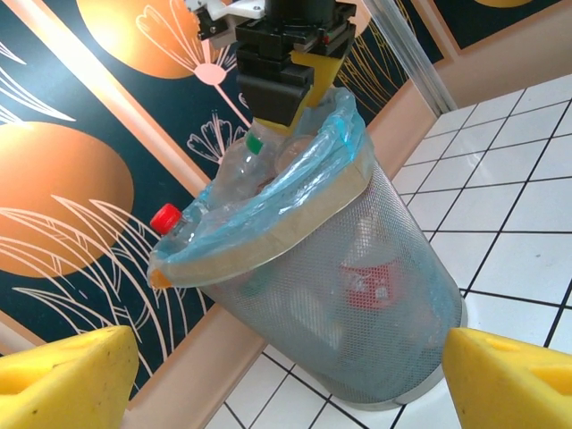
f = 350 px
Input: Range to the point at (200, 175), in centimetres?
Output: roughly 62.5 cm
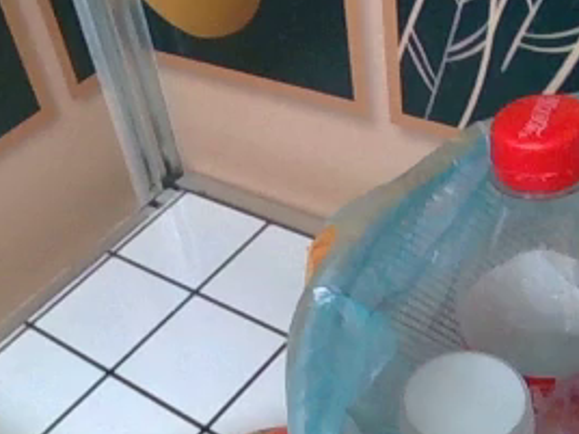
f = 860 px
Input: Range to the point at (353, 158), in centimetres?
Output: roughly 70.3 cm
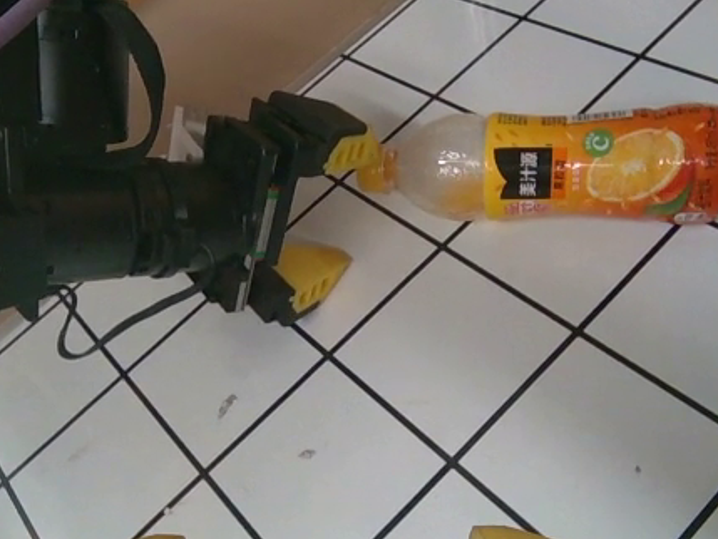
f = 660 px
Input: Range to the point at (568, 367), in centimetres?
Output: roughly 35.6 cm
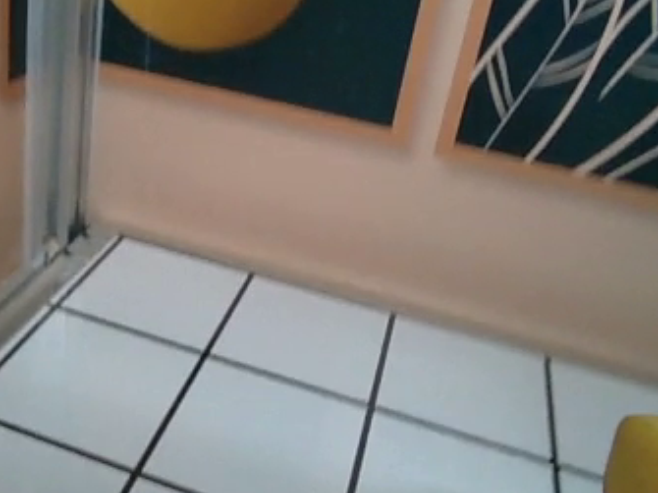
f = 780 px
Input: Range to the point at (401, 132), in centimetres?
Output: roughly 52.7 cm
